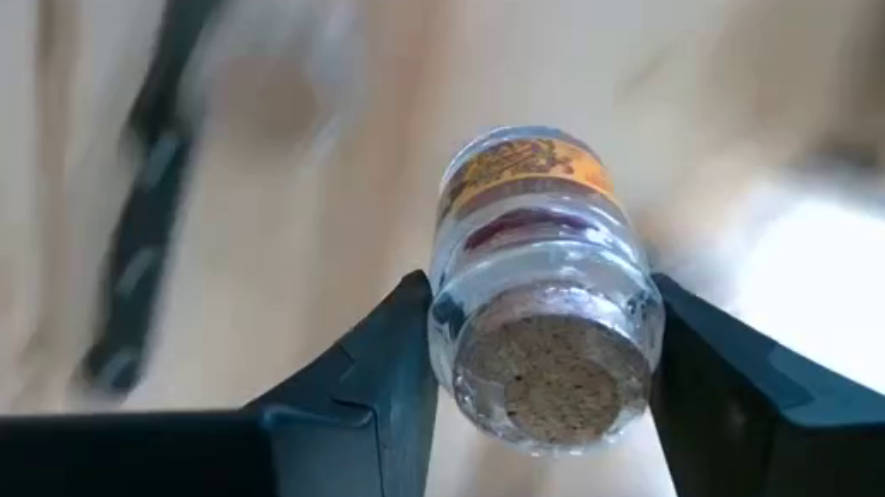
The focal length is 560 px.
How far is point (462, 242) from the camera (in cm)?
9.5
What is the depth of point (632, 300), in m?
0.084
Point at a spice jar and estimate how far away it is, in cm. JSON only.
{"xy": [547, 309], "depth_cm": 7.9}
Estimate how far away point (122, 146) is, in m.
0.174
